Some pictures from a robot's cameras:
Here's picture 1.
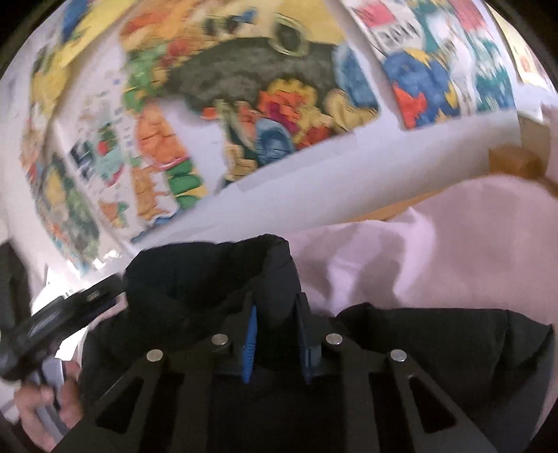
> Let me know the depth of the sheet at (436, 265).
Approx. 137 mm
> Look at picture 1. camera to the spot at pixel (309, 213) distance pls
Approx. 314 mm
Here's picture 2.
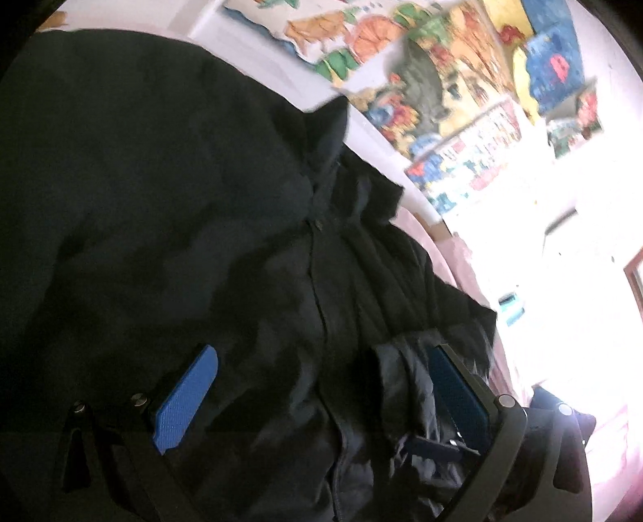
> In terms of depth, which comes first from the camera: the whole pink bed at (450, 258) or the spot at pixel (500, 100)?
The spot at pixel (500, 100)
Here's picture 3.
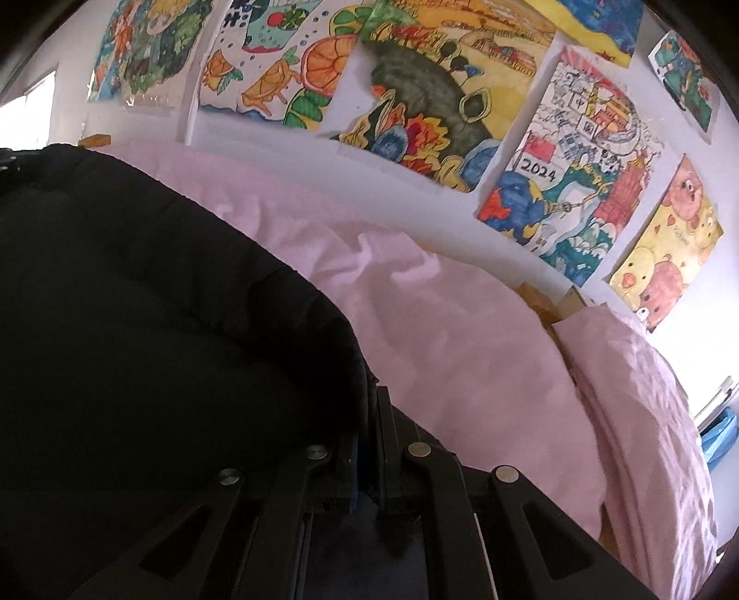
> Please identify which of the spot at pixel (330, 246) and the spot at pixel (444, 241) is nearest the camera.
The spot at pixel (330, 246)
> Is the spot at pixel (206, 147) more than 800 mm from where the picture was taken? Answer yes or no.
No
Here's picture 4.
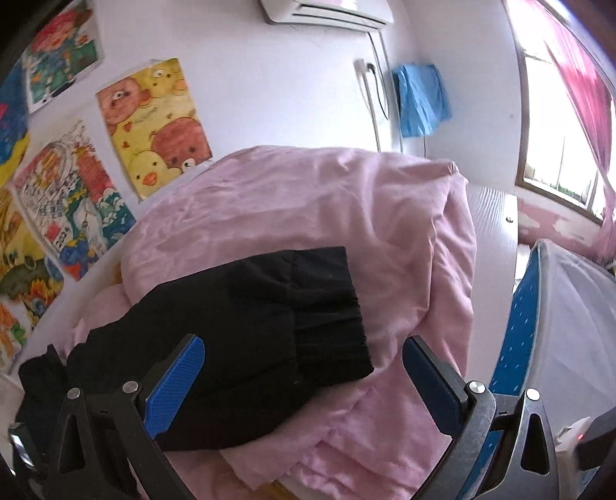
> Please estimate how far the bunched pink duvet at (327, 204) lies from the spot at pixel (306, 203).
Approx. 29 mm
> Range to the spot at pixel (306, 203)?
Approx. 278 mm
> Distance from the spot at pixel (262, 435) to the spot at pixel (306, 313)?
Approx. 86 mm
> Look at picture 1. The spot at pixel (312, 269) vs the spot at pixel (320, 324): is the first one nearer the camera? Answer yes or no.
No
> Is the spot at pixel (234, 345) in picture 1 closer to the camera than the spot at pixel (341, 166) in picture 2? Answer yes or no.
Yes
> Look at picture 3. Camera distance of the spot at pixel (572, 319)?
Approx. 328 mm
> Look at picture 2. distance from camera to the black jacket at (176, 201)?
Approx. 147 mm
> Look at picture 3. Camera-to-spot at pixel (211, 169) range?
Approx. 282 mm
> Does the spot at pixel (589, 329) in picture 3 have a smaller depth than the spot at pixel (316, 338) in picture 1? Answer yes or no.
No
